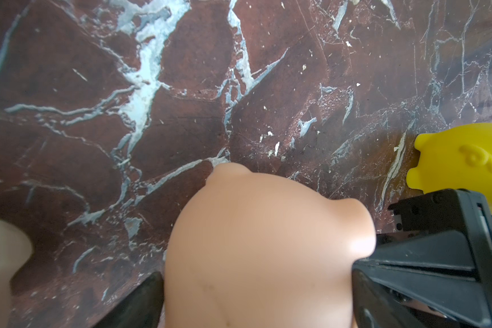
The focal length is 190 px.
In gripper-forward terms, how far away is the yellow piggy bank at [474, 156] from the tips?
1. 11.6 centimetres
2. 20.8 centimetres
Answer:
1
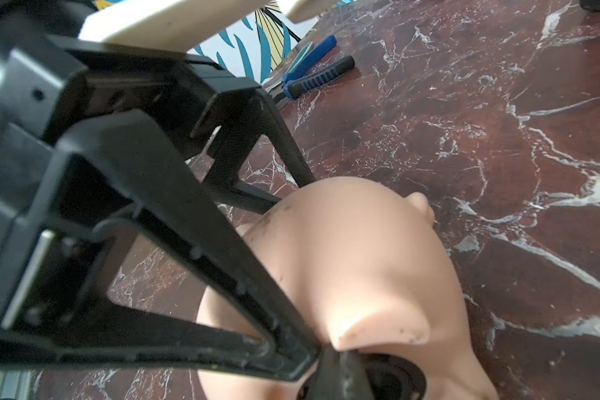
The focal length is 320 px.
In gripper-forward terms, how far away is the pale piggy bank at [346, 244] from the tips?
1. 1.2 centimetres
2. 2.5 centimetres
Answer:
2
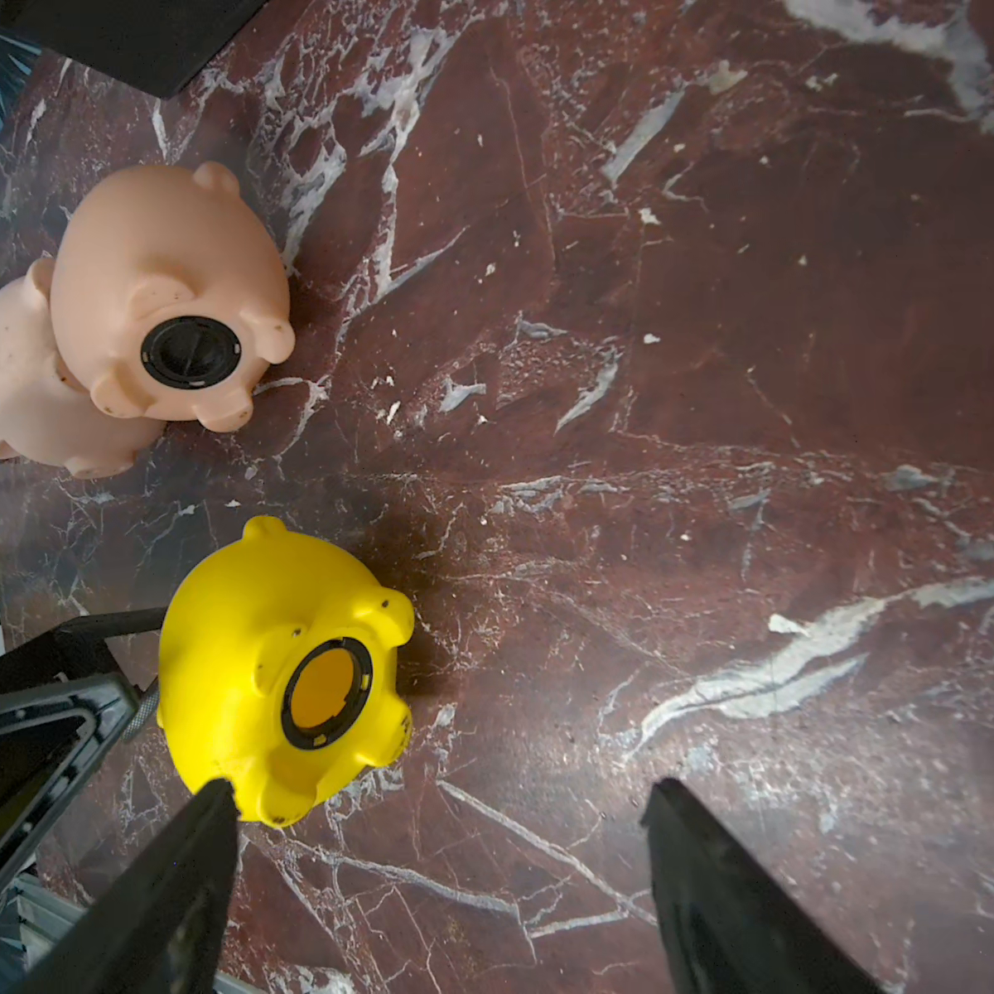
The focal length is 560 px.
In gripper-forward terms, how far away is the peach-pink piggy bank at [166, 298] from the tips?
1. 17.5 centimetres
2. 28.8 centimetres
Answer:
1
